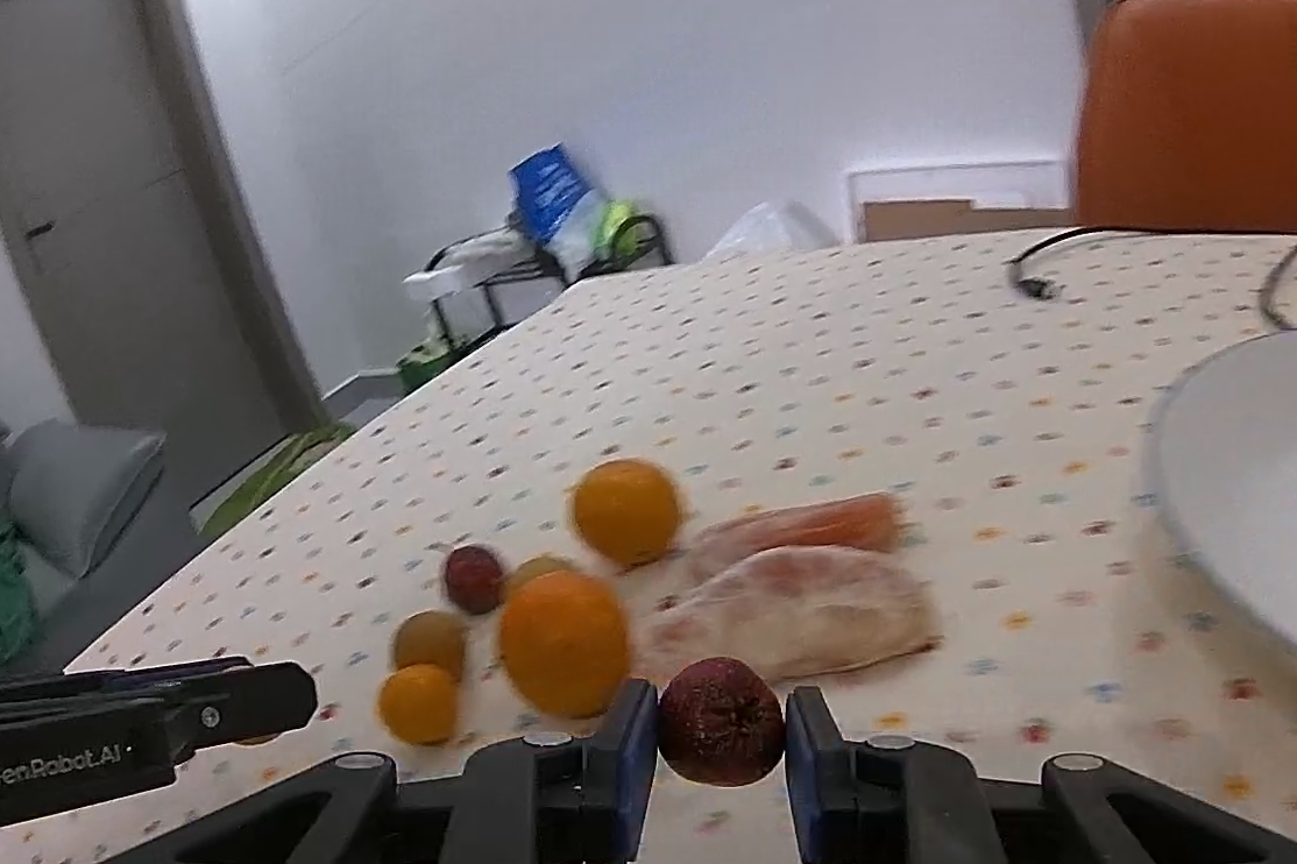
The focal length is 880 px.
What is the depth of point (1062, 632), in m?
0.227
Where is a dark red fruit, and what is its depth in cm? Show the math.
Position in the image: (717, 715)
Endpoints: (721, 658), (721, 785)
Span in the image = 785 - 658 = 127 px
True span ≈ 2.0 cm
Depth = focal length * true span / span in the image = 880 * 2.0 / 127 = 13.9 cm
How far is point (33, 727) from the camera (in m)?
0.121
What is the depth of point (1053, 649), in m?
0.224
